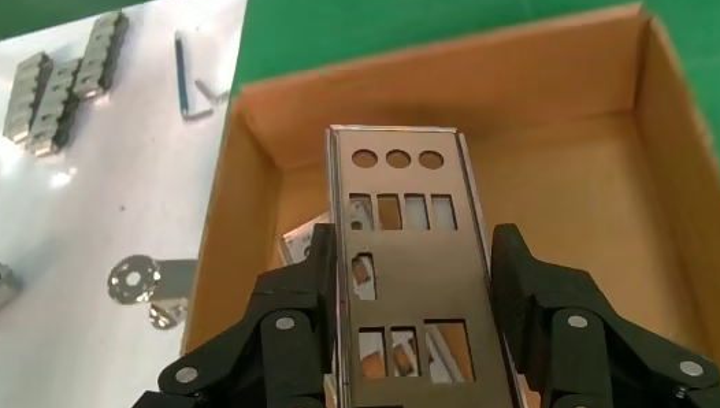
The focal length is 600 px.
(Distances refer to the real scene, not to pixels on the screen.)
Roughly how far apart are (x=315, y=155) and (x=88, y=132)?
0.356 m

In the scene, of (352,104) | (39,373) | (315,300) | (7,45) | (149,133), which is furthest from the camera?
(7,45)

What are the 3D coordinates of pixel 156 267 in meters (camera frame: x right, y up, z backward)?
(-0.098, -0.031, -0.288)

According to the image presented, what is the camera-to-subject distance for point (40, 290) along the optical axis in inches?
18.34

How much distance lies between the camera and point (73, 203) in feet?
1.688

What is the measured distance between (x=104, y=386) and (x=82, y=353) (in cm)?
3.7

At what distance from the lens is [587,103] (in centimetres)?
26.4

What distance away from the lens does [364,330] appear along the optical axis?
6.08 inches

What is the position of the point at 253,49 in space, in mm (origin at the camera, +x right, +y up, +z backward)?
(-65, 95, -375)

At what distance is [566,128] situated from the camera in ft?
0.887

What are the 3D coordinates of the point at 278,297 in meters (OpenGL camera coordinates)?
(-0.018, -0.021, -0.129)

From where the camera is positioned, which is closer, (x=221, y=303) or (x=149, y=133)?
(x=221, y=303)

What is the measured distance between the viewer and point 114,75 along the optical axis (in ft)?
1.992

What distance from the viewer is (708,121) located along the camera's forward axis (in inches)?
10.03

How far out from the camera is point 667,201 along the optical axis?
23.0 cm

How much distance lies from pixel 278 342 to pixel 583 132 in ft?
0.661

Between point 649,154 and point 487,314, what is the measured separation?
0.135 metres

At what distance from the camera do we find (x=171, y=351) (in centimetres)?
39.8

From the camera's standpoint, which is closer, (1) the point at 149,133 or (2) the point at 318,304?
(2) the point at 318,304

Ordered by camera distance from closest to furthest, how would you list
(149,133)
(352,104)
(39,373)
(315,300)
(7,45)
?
(315,300)
(352,104)
(39,373)
(149,133)
(7,45)

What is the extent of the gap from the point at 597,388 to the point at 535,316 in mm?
32

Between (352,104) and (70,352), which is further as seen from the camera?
(70,352)

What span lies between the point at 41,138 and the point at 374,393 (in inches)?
20.66
